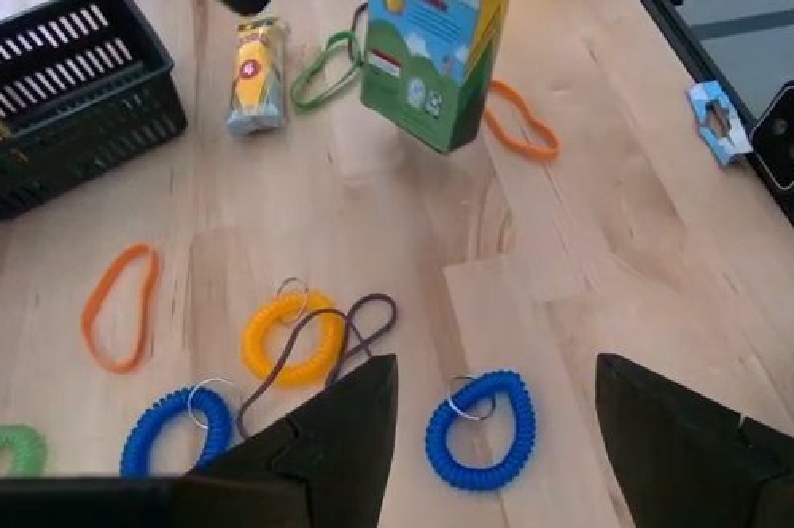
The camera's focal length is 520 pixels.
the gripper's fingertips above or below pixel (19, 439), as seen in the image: above
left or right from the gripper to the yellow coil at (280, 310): left
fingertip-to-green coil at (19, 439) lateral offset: 22.0 cm left
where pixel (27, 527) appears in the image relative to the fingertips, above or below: below
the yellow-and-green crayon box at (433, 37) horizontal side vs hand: left
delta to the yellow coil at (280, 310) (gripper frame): 10.2 cm left; 4.8 cm down; 15.5 cm forward
